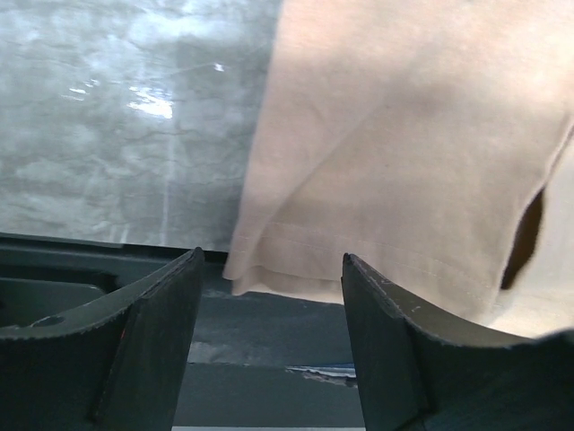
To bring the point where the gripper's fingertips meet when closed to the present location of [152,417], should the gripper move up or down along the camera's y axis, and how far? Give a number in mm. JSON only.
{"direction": "down", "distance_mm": 37}

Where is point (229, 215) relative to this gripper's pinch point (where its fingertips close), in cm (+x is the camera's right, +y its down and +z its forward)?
(-2.0, -1.9, 0.9)

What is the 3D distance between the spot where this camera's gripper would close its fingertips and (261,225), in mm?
16

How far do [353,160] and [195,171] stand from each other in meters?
0.068

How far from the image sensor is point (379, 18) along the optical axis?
0.415 feet

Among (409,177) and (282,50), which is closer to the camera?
(282,50)

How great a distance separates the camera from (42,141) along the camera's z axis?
13.7cm

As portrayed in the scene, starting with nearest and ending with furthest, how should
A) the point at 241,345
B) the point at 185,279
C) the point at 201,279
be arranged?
1. the point at 185,279
2. the point at 201,279
3. the point at 241,345

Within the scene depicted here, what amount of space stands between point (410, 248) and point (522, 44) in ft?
0.312

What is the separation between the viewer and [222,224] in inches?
6.29

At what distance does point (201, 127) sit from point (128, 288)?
0.228ft

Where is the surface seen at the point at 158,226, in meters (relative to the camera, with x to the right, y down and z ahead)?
(-0.057, 0.004, 0.158)

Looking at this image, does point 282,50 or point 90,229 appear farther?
point 90,229

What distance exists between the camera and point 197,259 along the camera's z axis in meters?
0.141

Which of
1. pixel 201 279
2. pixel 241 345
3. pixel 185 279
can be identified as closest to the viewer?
pixel 185 279

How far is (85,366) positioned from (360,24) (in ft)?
0.436

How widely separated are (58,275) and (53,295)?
0.010 metres

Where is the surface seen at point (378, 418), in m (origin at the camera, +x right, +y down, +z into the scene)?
(0.025, 0.053, 0.092)

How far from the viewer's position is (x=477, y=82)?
0.140 meters

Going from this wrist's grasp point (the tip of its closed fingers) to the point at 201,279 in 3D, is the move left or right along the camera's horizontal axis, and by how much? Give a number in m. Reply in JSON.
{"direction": "left", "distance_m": 0.029}

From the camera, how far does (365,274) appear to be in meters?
0.114

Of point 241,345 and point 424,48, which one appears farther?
point 241,345

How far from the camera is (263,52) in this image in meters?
0.129

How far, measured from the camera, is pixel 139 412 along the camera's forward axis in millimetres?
87

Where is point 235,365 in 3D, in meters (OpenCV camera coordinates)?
(-0.028, 0.082, 0.195)

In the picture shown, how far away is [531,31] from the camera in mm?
133

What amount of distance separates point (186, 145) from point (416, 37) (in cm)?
9.8
